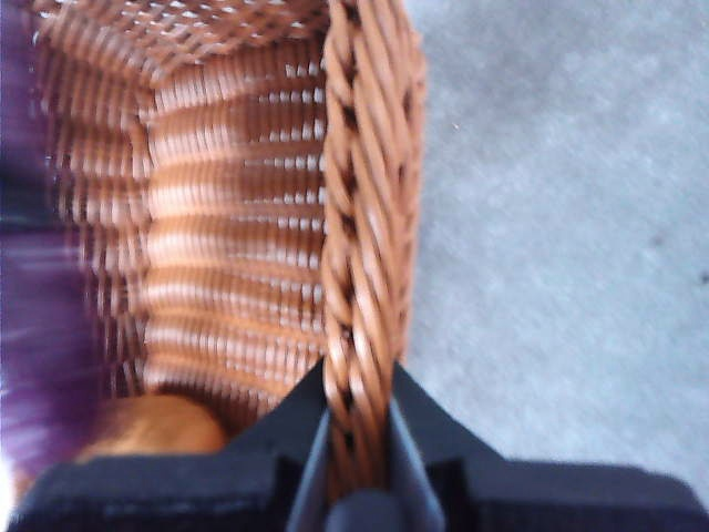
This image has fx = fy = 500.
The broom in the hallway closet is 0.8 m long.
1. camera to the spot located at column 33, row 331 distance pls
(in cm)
19.7
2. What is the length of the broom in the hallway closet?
0.8 m
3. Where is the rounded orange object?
in the wicker basket
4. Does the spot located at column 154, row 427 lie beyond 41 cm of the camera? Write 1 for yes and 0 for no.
0
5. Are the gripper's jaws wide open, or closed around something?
closed around something
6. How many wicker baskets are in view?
one
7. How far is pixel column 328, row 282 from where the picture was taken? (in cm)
9.6
